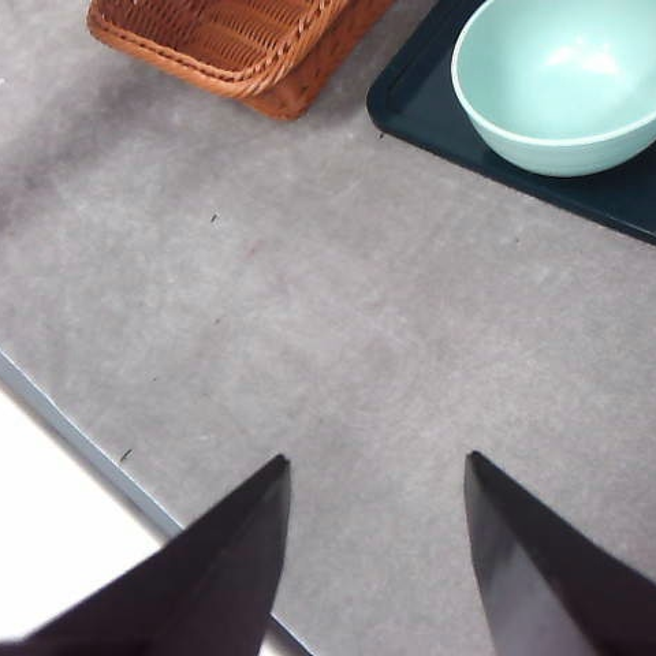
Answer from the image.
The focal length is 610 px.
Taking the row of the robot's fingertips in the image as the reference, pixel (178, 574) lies below it.
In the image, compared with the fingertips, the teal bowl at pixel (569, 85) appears higher.
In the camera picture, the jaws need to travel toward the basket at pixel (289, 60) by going up.
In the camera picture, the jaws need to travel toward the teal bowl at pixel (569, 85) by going up.
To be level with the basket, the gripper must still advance 28.3cm.
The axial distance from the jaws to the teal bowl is 28.4cm.
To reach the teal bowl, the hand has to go right.
